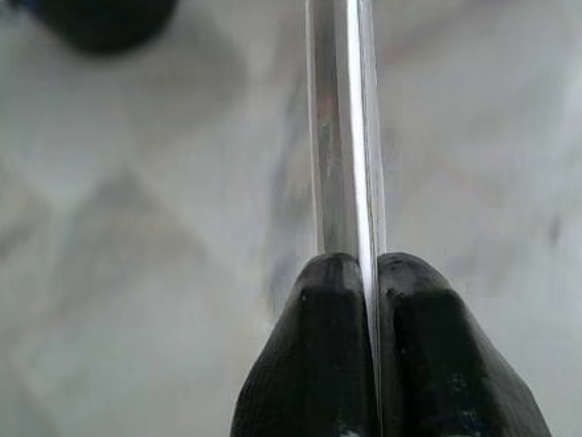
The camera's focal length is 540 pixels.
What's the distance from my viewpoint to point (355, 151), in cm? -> 10.2 cm or so.
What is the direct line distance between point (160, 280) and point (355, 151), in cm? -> About 78.2 cm, straight-line.
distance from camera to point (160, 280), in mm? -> Somewhere near 845 mm.
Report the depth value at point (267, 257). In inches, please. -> Roughly 31.7 in.
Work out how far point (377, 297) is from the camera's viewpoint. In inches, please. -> About 3.3 in from the camera.
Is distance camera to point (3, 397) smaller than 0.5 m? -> Nope.
